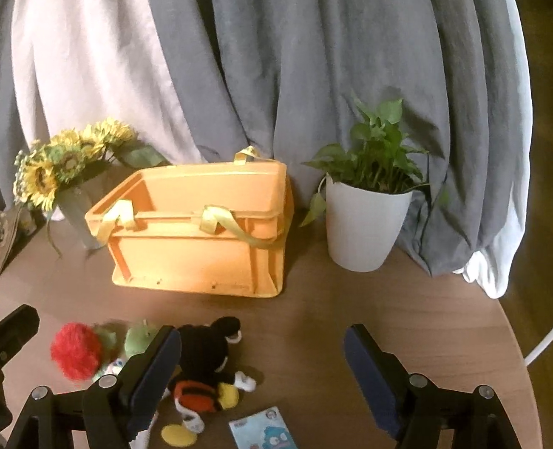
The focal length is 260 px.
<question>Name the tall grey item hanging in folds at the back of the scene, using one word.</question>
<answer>Curtain</answer>
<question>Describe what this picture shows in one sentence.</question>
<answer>Black gripper fingers reach over a brown wooden surface holding soft toys, a light blue item, an orange bin, a potted plant and yellow flowers, with curtains behind.</answer>
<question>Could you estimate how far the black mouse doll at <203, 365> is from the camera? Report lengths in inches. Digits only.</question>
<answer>9.2</answer>
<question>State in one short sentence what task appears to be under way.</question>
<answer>The gripper seems to be tidying up the toys, probably by putting them in the bin.</answer>
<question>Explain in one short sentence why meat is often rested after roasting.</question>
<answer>Resting helps the meat hold on to its juices when it is cut.</answer>
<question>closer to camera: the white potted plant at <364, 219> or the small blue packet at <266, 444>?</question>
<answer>small blue packet</answer>
